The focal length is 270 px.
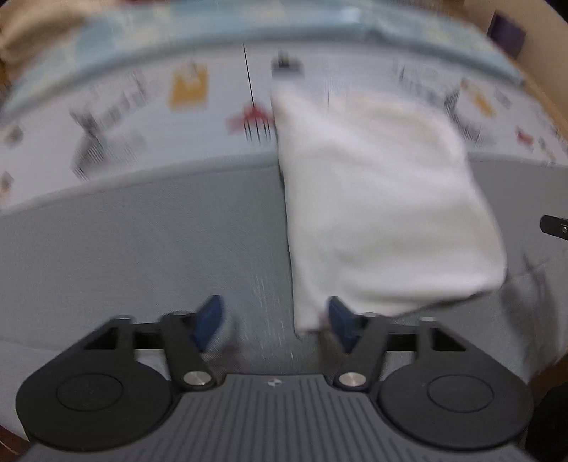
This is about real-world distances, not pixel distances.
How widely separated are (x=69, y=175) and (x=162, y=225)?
7.14 inches

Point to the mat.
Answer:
(141, 242)

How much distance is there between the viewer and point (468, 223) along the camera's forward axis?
21.7 centimetres

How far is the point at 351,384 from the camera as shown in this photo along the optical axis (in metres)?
0.058

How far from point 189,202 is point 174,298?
98 mm

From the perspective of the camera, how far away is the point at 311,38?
441mm

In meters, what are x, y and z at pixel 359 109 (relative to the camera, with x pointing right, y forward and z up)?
(0.094, 0.269, 0.146)

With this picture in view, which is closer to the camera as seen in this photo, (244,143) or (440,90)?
(244,143)

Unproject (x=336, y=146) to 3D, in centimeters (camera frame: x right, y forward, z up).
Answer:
(5.3, 22.5, 8.2)

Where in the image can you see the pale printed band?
(141,99)

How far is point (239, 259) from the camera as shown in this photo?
238 mm

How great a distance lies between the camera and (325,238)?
20.7 centimetres

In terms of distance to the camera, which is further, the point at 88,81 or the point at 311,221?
the point at 88,81

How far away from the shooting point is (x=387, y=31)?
47.9cm

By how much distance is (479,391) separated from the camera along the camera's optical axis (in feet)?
0.147

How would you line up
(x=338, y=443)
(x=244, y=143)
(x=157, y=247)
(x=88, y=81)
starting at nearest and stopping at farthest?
1. (x=338, y=443)
2. (x=157, y=247)
3. (x=244, y=143)
4. (x=88, y=81)

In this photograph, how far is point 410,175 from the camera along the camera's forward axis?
0.226 metres

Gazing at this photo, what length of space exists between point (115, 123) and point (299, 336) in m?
0.369

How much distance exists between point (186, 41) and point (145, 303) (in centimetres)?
51.5
